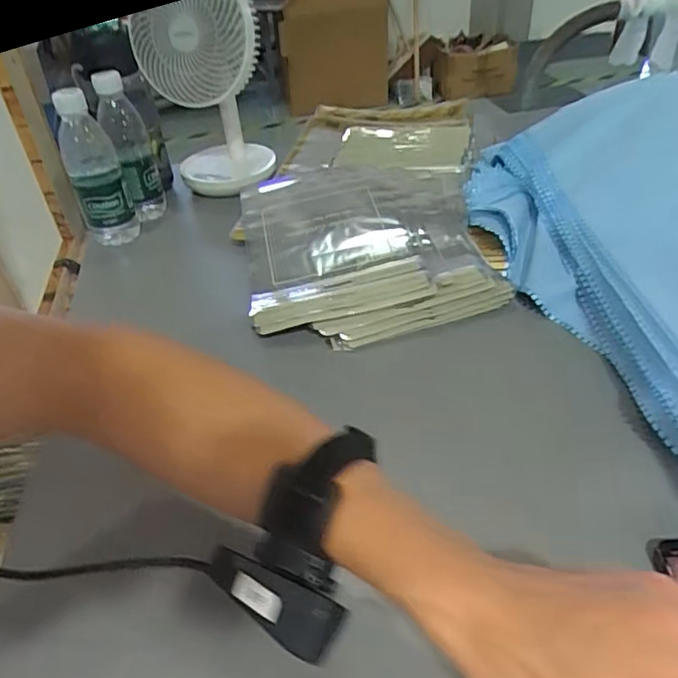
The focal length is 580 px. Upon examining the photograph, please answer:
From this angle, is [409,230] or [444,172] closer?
[409,230]

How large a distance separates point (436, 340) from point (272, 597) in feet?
1.001

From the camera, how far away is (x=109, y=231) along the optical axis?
27.67 inches

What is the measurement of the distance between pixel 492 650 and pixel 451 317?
35.5cm

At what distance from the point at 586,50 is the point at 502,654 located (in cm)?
280.9

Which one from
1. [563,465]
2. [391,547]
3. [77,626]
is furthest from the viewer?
[563,465]

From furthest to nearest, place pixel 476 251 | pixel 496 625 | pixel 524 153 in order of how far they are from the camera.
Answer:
pixel 524 153
pixel 476 251
pixel 496 625

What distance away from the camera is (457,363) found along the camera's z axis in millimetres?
509

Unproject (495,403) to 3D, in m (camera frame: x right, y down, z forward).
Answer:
(0.131, 0.054, 0.483)

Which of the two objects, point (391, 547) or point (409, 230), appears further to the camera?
point (409, 230)

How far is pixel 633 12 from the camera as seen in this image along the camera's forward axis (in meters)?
0.929

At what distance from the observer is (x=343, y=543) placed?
0.861 ft

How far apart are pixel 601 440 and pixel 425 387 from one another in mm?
145

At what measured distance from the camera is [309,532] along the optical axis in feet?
0.899

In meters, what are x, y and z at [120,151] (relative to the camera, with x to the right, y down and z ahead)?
(-0.268, -0.229, 0.706)

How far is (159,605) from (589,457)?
0.324 m

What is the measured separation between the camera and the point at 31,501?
16.56 inches

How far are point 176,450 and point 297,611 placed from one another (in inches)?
3.86

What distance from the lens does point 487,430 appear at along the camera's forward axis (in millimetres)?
488

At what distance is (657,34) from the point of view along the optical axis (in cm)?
97.3

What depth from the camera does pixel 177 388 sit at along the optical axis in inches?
11.79

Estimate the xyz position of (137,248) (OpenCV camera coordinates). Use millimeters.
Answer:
(-251, -112, 717)

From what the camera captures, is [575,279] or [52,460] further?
[575,279]
